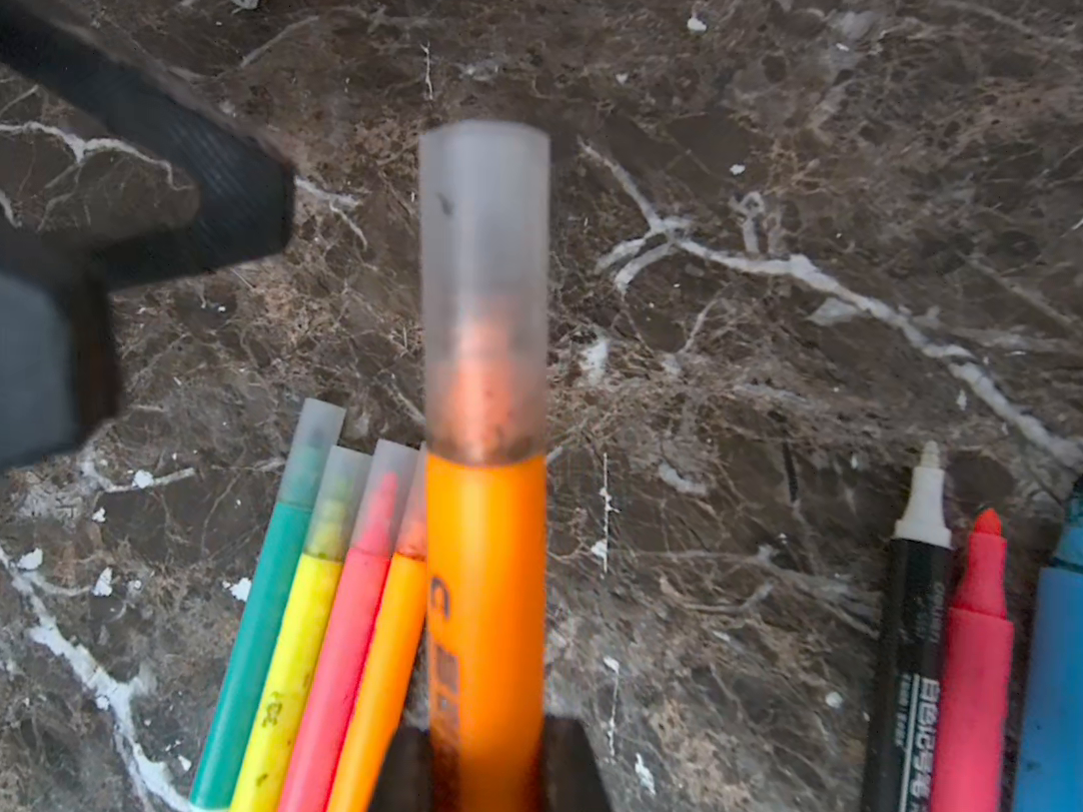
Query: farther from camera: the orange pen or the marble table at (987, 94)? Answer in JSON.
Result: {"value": "marble table"}
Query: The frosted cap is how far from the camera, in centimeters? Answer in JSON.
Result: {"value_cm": 7.5}
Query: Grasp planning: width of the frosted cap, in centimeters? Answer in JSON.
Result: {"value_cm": 1.5}
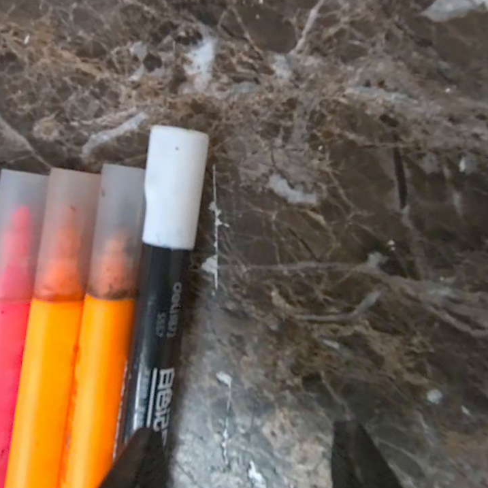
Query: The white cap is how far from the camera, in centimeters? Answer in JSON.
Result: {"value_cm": 12.7}
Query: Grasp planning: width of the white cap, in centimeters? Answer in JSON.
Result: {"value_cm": 1.6}
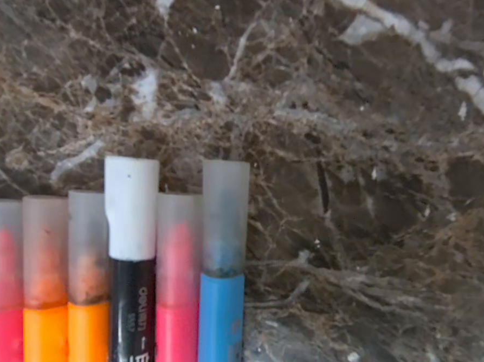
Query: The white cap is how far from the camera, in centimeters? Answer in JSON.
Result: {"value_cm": 11.9}
